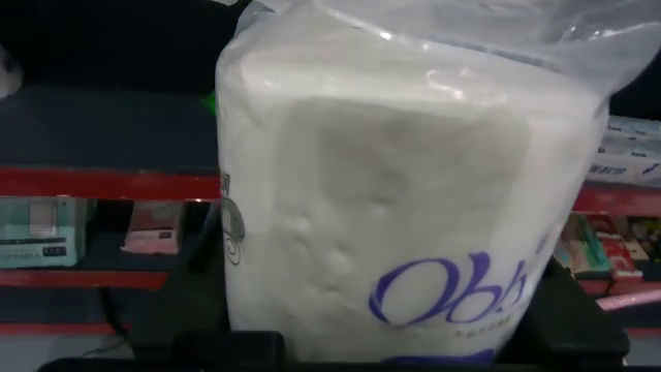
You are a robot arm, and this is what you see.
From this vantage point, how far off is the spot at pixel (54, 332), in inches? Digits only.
43.1
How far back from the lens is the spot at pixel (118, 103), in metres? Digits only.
0.476
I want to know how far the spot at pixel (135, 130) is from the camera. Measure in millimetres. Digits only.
452
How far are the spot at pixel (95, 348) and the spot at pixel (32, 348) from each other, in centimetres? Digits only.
19.4
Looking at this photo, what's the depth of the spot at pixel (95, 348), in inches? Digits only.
43.2
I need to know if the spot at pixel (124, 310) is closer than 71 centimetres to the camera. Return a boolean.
False
